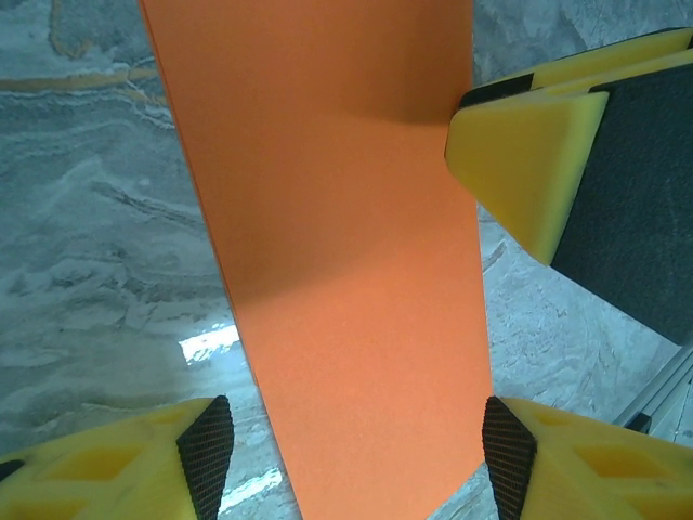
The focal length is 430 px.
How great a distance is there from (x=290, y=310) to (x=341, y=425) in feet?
0.157

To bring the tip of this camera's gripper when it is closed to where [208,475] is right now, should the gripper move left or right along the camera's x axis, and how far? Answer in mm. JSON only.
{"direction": "left", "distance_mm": 29}

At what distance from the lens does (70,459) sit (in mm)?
65

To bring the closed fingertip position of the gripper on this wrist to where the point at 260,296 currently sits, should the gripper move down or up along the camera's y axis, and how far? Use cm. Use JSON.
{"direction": "up", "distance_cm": 2.6}

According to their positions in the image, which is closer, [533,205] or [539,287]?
[533,205]

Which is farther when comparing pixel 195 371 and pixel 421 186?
pixel 421 186

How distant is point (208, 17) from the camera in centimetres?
8.3

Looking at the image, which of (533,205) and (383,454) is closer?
(533,205)

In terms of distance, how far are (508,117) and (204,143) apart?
2.51 inches

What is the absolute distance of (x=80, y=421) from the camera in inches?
3.41

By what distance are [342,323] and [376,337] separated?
16 millimetres

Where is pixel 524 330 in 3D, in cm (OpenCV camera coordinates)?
(8.5, 3.5, 20.9)

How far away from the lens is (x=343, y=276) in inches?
4.81

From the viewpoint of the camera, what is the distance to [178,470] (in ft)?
0.220

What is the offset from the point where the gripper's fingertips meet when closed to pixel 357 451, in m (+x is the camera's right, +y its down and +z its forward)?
(0.001, 0.030, 0.052)

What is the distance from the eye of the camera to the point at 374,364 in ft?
0.456

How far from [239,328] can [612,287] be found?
0.084 m

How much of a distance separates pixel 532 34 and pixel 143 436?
0.565 ft

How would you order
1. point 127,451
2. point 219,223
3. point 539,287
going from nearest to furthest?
point 127,451 → point 219,223 → point 539,287

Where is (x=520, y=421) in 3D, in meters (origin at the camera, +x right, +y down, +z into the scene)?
(0.030, 0.029, 0.075)

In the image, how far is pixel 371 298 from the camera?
13.2cm

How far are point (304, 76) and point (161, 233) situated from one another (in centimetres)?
4.8

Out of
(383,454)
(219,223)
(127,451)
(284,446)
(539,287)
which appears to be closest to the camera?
(127,451)

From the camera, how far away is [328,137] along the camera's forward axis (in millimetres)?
107

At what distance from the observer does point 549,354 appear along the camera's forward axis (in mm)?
236

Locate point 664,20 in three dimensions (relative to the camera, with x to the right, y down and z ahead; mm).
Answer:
(168, -129, 226)

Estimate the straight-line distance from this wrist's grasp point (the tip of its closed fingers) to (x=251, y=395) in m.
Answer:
0.034
